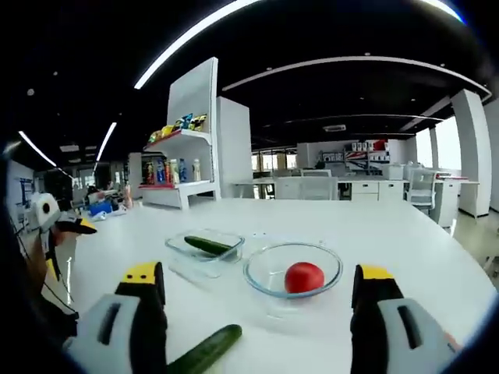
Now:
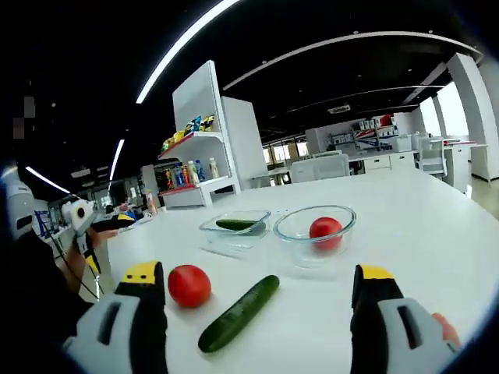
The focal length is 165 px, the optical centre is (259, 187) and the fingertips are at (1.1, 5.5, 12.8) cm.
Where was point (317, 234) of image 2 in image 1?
[293, 286]
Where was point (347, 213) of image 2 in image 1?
[332, 259]
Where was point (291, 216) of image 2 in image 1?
[266, 251]
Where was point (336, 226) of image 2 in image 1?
[317, 276]
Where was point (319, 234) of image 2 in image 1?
[295, 287]
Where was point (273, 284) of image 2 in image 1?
[234, 335]
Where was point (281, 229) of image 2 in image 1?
[252, 272]
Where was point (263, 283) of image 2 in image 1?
[224, 333]
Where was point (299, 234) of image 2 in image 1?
[272, 273]
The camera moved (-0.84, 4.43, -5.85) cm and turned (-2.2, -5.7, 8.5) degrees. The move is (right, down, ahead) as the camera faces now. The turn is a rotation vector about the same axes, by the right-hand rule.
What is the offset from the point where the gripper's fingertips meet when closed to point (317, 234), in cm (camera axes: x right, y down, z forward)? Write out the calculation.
Match in image 1: (293, 286)
Lens distortion: too large to triangulate
Depth ≈ 28.4 cm
Right of the camera ≈ 10.8 cm
Down from the camera ≈ 8.8 cm
From the fingertips = (right, down, depth) - fingertips = (10.8, 8.8, 28.4) - (1.1, 5.5, 12.8) = (9.7, 3.3, 15.6) cm
Would closing now pinch that exact spot? no
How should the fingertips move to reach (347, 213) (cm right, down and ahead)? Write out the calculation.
Match in image 1: (332, 259)
Lens distortion: too large to triangulate
Depth ≈ 30.1 cm
Right of the camera ≈ 17.9 cm
Down from the camera ≈ 5.2 cm
From the fingertips = (right, down, depth) - fingertips = (17.9, 5.2, 30.1) - (1.1, 5.5, 12.8) = (16.8, -0.3, 17.3) cm
Would closing now pinch that exact spot? no
